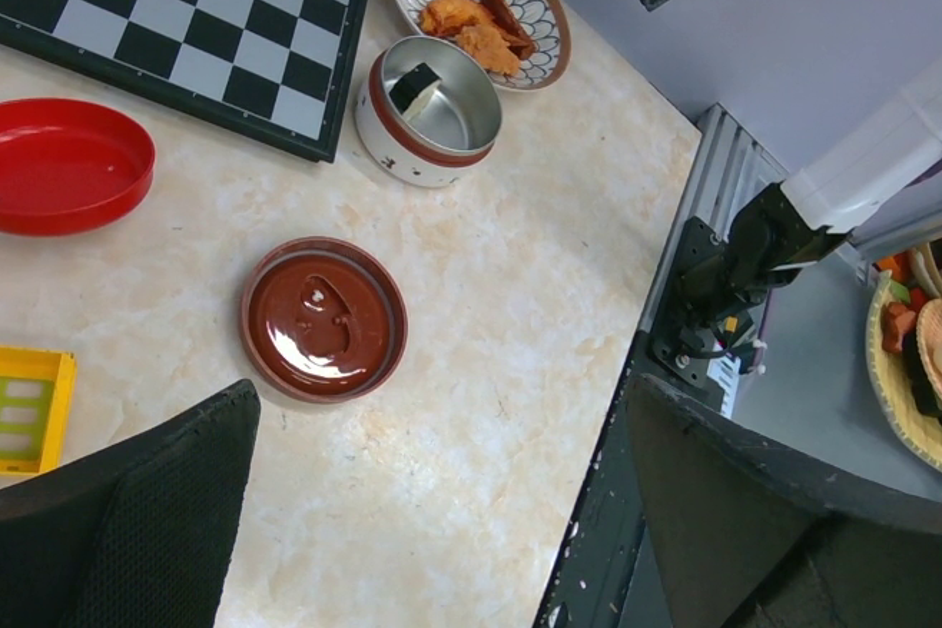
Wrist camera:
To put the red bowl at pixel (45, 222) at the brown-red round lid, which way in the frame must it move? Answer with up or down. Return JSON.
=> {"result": "down"}
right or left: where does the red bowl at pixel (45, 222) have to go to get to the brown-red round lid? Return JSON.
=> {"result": "right"}
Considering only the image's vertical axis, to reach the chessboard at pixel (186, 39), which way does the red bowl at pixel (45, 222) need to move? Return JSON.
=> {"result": "up"}
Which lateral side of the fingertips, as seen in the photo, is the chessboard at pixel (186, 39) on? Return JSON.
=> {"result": "left"}
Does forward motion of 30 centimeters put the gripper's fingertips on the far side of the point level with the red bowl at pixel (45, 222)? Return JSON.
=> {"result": true}
